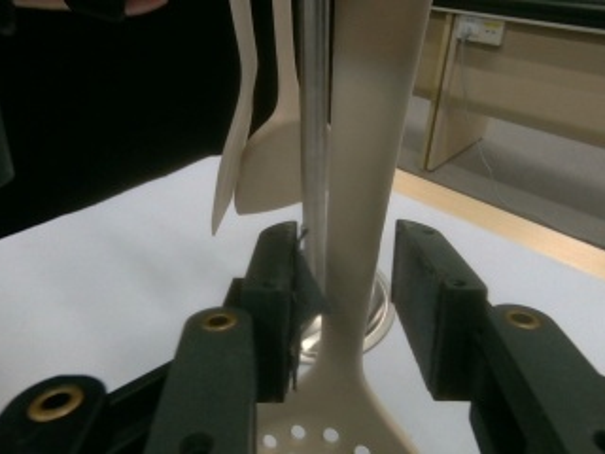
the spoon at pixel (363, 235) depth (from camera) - 99 mm
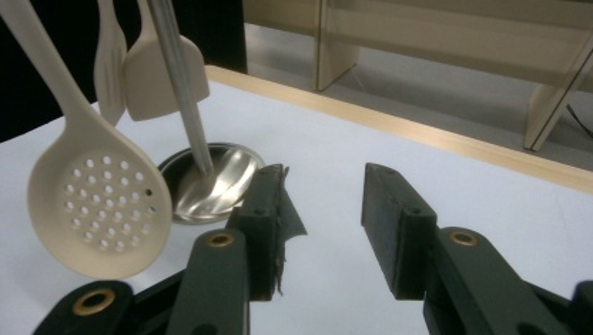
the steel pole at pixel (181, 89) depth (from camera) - 299 mm
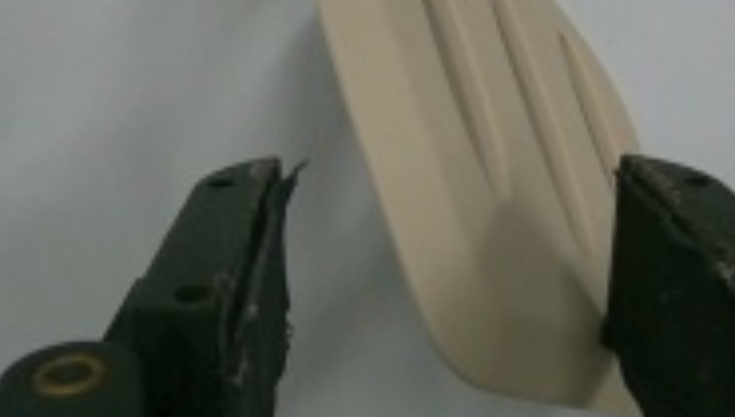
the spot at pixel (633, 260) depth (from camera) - 94 mm
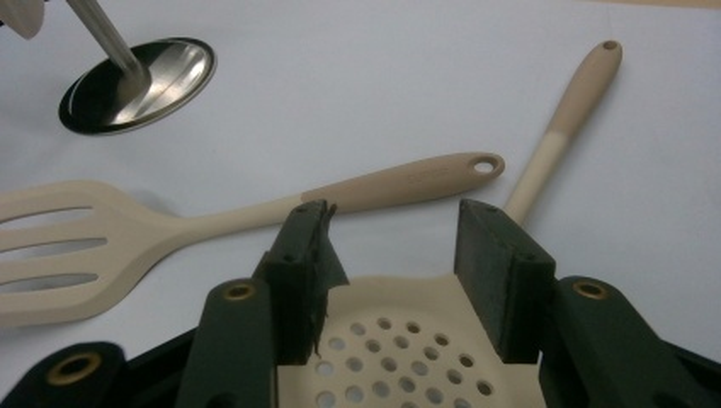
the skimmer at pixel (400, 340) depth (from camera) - 155 mm
